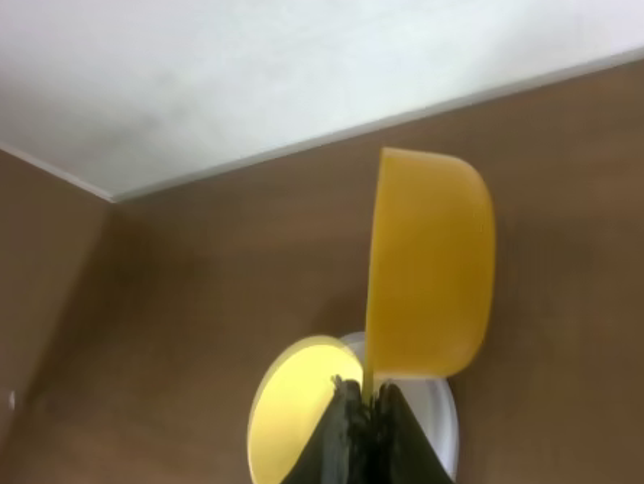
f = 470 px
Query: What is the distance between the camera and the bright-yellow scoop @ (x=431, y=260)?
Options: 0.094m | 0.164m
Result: 0.094m
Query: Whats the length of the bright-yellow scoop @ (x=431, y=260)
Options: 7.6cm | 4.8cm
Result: 4.8cm
